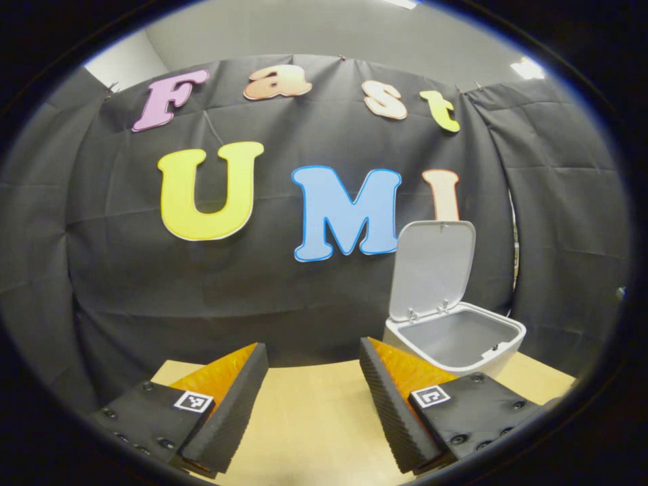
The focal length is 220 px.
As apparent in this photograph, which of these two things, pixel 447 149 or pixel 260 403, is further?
pixel 447 149

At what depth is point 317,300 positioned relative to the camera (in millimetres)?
658

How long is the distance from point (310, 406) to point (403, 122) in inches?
43.05

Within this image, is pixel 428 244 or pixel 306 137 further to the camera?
pixel 306 137

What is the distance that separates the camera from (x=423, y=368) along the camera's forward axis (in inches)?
3.42

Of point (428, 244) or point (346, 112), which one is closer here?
point (428, 244)

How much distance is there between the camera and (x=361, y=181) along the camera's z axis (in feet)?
2.140

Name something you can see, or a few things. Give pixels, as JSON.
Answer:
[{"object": "bin", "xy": [516, 331]}]

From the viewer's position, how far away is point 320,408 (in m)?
0.402

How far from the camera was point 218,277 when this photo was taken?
0.581m

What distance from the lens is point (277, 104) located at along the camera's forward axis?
21.99 inches

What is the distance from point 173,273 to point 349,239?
0.557m

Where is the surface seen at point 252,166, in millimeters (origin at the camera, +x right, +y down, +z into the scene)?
(-203, -256, 570)

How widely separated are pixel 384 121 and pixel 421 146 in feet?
0.589

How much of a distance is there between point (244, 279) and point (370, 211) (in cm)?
44.9

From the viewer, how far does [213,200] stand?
1.843ft

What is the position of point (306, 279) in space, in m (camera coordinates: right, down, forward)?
(-0.053, 0.124, 0.644)

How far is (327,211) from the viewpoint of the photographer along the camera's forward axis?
62.1 centimetres
